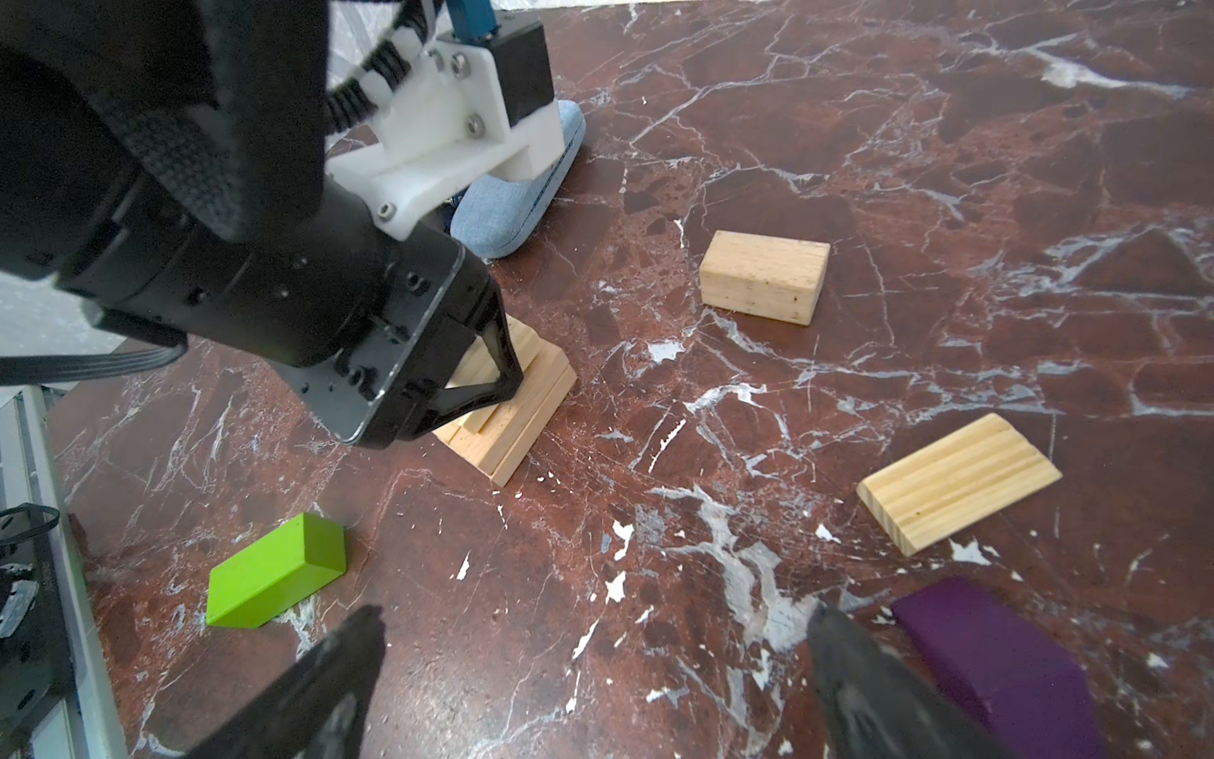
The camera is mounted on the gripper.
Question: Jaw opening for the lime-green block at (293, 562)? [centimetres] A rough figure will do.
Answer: Around 4 centimetres

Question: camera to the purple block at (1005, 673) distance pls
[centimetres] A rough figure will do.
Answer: Around 13 centimetres

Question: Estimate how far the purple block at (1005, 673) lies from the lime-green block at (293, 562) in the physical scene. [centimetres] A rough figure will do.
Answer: Around 30 centimetres

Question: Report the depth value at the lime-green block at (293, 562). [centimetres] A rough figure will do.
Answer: Around 22 centimetres

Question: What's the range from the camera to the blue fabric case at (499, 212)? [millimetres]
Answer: Around 312 millimetres

